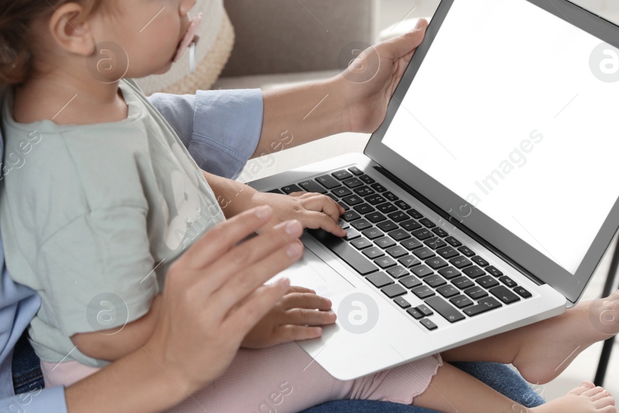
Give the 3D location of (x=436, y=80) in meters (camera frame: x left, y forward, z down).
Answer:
(-0.15, 1.05, -0.15)

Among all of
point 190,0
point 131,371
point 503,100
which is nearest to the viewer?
point 131,371

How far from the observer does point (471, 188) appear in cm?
100

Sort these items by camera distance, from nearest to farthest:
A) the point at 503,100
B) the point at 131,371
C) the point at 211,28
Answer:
the point at 131,371, the point at 503,100, the point at 211,28

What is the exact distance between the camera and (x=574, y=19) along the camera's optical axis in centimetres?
92

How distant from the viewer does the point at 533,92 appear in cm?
96

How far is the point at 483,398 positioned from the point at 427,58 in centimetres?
40

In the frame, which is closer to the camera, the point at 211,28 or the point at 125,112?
the point at 125,112

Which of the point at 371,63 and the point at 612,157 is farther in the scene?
the point at 371,63

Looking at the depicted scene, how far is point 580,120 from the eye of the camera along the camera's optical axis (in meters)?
0.92

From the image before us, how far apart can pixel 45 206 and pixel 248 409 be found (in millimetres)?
261

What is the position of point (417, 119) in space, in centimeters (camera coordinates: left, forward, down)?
(-13, 106, -10)

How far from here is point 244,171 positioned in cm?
131

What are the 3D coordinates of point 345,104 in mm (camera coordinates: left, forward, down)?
(-45, 1120, -128)

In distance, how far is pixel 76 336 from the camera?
0.76 meters

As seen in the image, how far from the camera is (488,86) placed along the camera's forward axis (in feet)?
3.27

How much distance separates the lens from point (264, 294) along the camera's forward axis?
66 centimetres

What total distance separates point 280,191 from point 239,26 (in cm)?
70

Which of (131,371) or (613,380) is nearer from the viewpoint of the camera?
(131,371)

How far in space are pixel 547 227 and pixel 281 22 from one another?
86 centimetres

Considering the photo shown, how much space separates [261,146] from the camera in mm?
1110

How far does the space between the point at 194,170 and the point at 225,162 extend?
0.19 metres

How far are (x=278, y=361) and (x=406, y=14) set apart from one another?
1.79 meters
